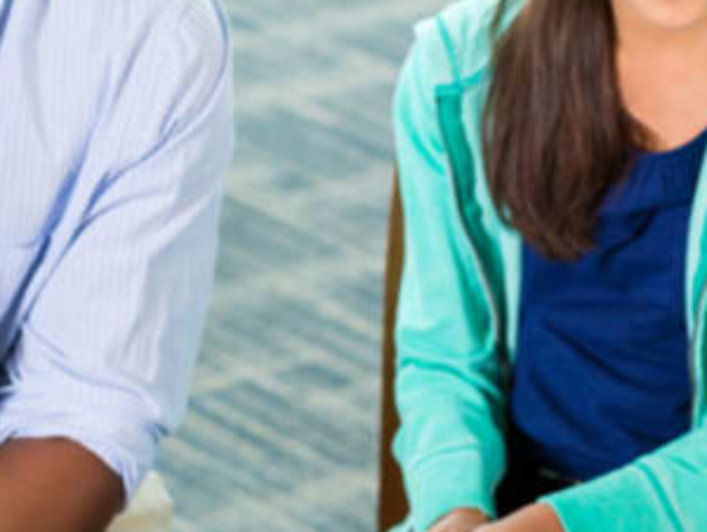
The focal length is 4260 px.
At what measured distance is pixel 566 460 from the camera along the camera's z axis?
3222 millimetres

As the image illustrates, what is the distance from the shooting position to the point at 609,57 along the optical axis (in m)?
3.19

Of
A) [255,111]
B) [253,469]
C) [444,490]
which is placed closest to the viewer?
[444,490]

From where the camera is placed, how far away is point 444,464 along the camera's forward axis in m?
3.09

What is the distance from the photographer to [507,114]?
3.15 m

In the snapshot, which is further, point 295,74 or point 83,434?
point 295,74

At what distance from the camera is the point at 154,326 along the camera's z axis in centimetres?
320

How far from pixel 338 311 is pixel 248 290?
142 mm

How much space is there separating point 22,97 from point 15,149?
43mm

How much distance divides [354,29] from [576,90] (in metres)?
3.51

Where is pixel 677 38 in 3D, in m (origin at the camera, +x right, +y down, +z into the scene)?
(0.24, -0.17, 3.18)

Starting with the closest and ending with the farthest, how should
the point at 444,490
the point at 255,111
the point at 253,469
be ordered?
the point at 444,490 < the point at 253,469 < the point at 255,111

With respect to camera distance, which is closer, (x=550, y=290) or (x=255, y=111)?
(x=550, y=290)

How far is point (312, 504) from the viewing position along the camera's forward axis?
481 centimetres

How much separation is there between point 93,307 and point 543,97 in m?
0.37

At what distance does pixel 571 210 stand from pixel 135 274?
0.33 metres

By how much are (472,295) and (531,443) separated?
12cm

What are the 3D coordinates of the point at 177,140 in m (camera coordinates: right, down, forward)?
(-0.13, -0.09, 3.19)

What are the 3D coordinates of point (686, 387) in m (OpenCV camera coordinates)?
(0.25, 0.09, 3.18)

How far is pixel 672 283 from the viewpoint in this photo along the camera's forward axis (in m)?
3.15

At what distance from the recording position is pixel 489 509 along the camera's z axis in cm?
309

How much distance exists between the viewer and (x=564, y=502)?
2.97m

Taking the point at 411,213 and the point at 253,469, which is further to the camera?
the point at 253,469
